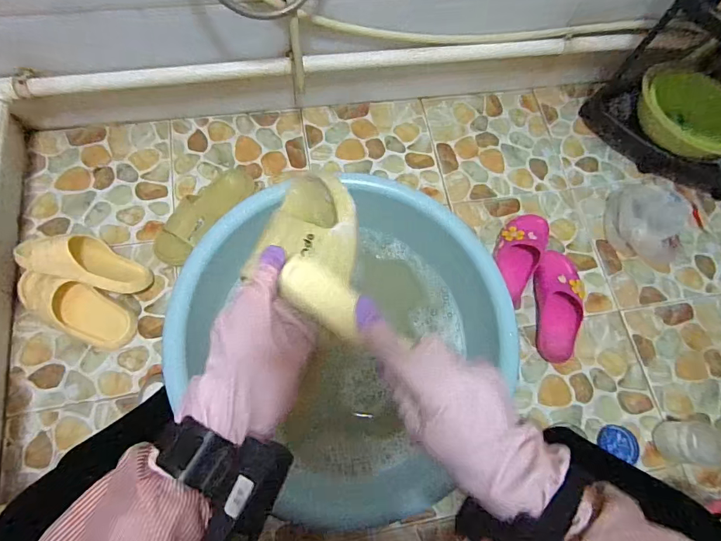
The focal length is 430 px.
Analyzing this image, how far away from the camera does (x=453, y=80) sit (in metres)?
1.123

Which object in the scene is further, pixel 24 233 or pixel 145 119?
pixel 145 119

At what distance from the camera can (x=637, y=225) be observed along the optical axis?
3.063 ft

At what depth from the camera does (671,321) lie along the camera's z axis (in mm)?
903

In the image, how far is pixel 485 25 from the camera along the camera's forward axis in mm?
1129

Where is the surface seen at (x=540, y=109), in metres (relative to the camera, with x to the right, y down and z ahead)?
(0.454, -0.407, 1.083)

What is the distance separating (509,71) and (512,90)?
4.7 cm

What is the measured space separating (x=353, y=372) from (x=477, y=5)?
101.3cm

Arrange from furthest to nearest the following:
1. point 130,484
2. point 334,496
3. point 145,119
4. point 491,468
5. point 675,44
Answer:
point 145,119
point 675,44
point 334,496
point 491,468
point 130,484

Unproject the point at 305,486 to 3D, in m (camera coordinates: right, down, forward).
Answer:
(-0.073, 0.287, 0.574)

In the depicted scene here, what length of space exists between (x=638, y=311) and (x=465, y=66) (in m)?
0.714

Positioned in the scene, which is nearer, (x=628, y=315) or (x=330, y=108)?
(x=628, y=315)

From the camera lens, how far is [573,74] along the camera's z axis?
106.5cm

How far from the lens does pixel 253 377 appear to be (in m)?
0.320

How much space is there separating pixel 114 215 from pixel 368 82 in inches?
27.45

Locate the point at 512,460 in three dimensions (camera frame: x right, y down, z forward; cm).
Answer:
(11.3, 14.0, 32.2)

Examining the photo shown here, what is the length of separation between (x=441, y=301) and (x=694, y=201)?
0.771 m

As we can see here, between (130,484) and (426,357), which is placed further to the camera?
(426,357)

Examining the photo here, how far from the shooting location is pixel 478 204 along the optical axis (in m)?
0.985

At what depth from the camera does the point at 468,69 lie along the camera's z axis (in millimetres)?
1104

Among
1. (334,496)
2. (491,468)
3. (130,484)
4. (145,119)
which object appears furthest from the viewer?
(145,119)

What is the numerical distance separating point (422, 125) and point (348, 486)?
817 mm

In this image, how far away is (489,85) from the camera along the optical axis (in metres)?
1.123
